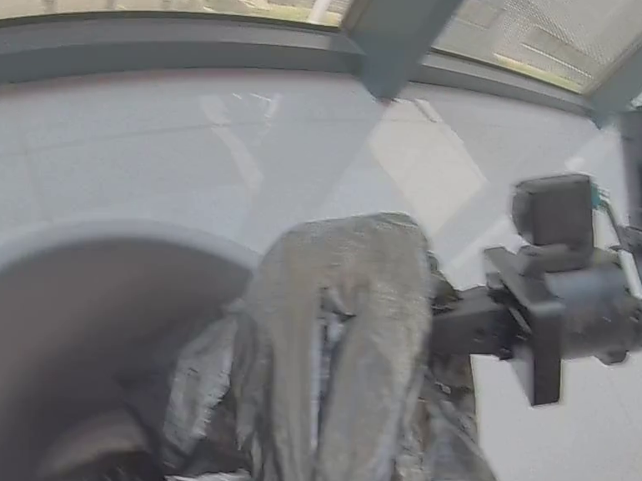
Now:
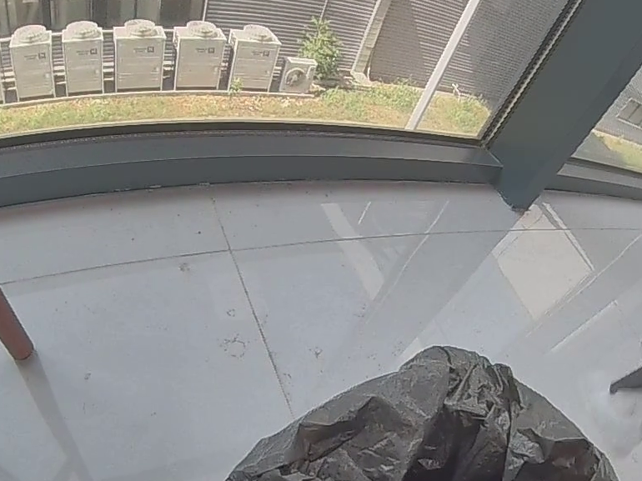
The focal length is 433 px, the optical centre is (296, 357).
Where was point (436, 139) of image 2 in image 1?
[292, 26]
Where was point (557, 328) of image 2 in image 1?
[424, 220]
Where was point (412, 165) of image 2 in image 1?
[258, 53]
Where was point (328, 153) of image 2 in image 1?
[153, 42]
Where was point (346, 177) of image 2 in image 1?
[179, 68]
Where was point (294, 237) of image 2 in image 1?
[108, 132]
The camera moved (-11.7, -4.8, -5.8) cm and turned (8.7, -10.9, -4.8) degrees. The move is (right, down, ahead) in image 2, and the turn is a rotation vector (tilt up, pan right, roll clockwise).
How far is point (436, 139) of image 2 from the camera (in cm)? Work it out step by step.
Same point in image 1: (292, 26)
Lens distortion: too large to triangulate
Depth ≈ 83.3 cm
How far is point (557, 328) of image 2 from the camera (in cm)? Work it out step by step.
Same point in image 1: (424, 220)
Lens distortion: too large to triangulate
Depth ≈ 70.3 cm
